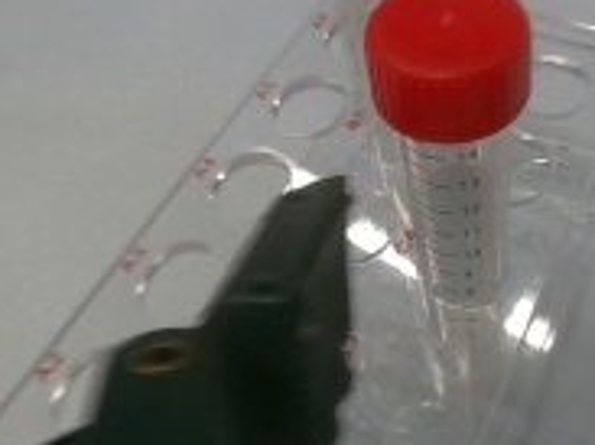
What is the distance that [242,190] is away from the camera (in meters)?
0.15

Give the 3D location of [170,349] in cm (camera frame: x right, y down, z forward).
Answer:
(-1.2, 1.2, 7.3)

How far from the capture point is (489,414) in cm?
17.7

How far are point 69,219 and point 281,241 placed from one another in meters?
0.18

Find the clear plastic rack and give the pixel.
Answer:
[274,157]

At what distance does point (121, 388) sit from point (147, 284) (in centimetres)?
7.8

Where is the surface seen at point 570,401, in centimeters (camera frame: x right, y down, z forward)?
(7.1, 4.7, 17.6)

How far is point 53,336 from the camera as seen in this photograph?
225mm

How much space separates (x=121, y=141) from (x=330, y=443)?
0.20 metres

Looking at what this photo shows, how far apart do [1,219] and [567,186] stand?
0.613 feet

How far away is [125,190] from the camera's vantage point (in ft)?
0.83

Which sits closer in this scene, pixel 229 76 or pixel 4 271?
pixel 4 271

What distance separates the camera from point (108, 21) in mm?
307

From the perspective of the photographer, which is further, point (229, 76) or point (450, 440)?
point (229, 76)

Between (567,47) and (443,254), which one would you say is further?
(567,47)

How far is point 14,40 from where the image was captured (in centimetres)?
31.2

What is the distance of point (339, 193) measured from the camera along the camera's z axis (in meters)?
0.10

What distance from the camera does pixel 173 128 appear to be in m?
0.26
